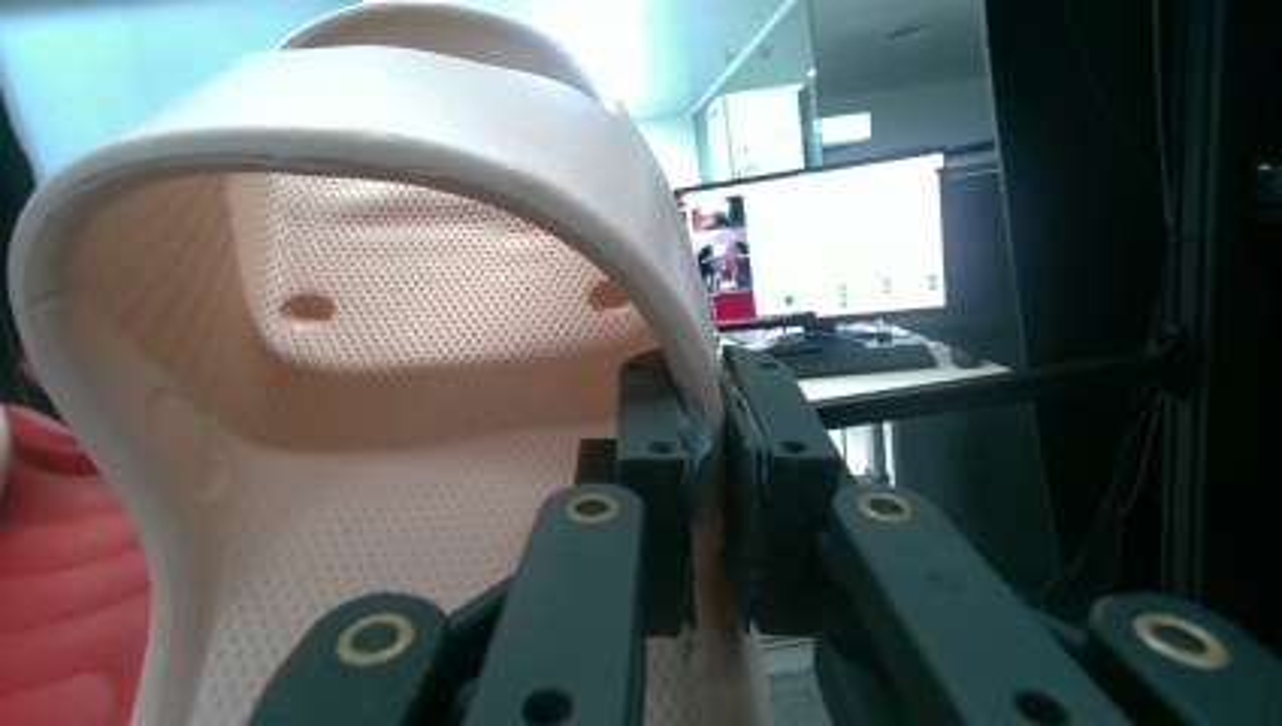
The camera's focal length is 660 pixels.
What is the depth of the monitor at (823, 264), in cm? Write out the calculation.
Real span ~ 35.8 cm
Edges: (809, 171), (832, 324)
Span in pixels = sqrt((832 - 809)**2 + (324 - 171)**2) = 155 px
Distance = focal length * real span / span in pixels = 660 * 35.8 / 155 = 152.4 cm
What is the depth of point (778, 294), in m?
1.59
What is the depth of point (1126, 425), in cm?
116.3
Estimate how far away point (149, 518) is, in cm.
10.7
